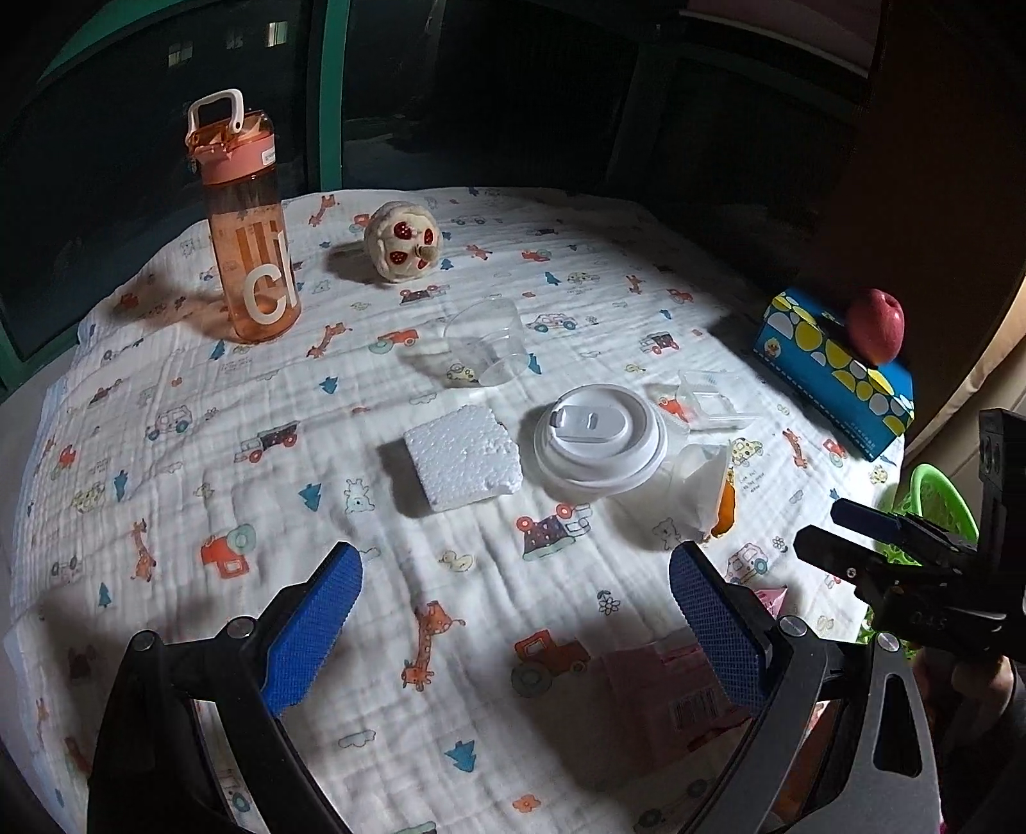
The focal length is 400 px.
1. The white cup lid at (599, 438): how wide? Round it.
Approximately 4 inches
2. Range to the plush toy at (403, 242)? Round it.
Approximately 14 inches
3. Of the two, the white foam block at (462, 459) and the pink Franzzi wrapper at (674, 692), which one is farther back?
The white foam block
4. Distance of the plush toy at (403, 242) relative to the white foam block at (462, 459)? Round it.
Approximately 10 inches
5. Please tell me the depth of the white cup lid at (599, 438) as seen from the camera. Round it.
Approximately 10 inches
